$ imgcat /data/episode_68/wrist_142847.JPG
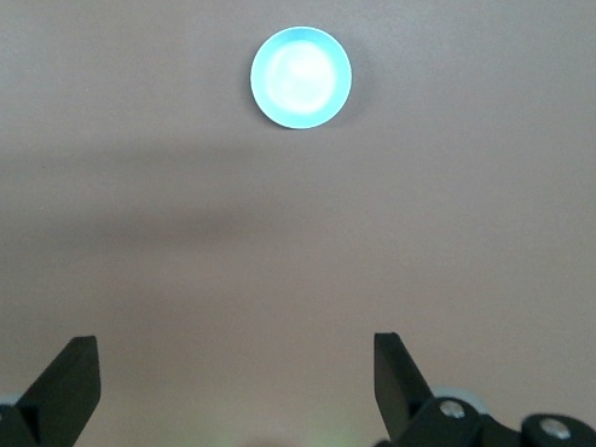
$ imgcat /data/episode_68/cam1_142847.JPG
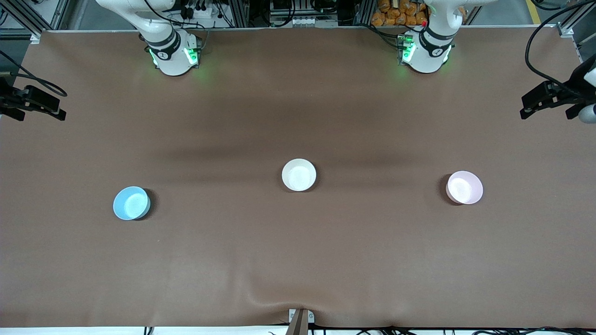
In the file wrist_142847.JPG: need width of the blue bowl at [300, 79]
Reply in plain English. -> 13 cm wide.
